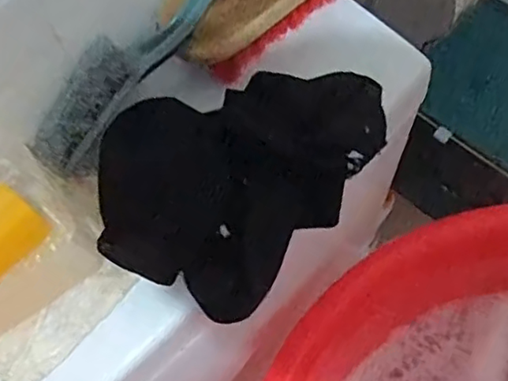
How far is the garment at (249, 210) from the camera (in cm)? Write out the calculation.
Edges: (99, 151), (382, 150)
Actual size ≈ 16.3 cm
Size in pixels = √((382 − 99)² + (151 − 150)²) = 283 px
Focal length ≈ 610 px
Depth = focal length × actual size ÷ size in pixels = 610 × 16.3 ÷ 283 = 35.1 cm
